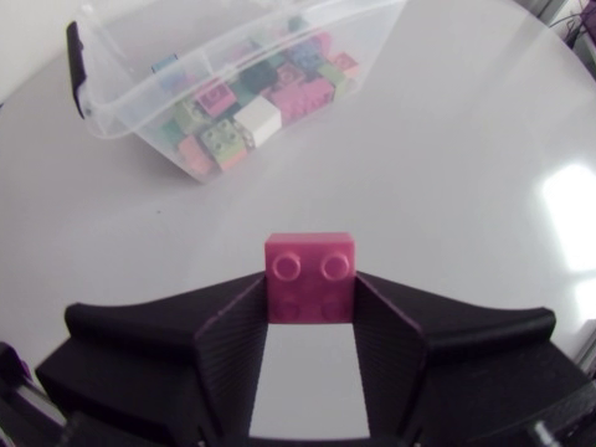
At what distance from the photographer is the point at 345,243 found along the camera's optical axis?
0.296 ft

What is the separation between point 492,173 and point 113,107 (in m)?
0.384

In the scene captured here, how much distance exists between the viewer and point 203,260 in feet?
0.879

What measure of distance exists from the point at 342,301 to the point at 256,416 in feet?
0.745

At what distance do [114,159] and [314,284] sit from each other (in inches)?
12.76

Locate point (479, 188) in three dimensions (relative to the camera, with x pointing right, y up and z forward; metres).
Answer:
(0.219, 0.039, 0.286)

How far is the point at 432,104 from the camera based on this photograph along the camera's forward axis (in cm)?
31.2

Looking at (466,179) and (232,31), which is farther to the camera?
(466,179)

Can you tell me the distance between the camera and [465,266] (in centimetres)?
26.7

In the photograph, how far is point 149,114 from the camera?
0.389ft

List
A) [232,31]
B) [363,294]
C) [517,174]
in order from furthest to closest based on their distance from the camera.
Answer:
[517,174] → [232,31] → [363,294]

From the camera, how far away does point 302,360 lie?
24.8 cm

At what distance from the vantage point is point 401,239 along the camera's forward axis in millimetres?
274

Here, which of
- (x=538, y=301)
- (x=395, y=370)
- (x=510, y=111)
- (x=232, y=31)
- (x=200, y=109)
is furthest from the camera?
(x=510, y=111)

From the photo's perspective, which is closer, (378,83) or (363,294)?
(363,294)

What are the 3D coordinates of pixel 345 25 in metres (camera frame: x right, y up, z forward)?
(0.034, 0.143, 0.165)

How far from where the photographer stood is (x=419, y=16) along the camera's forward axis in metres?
0.359

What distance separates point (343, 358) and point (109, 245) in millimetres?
277

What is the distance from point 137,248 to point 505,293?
420 mm

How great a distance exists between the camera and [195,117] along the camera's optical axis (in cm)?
17.1

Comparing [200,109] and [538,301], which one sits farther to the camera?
[538,301]

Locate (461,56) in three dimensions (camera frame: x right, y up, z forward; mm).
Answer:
(262, 265, 338)

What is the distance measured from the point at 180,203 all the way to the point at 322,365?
218 mm
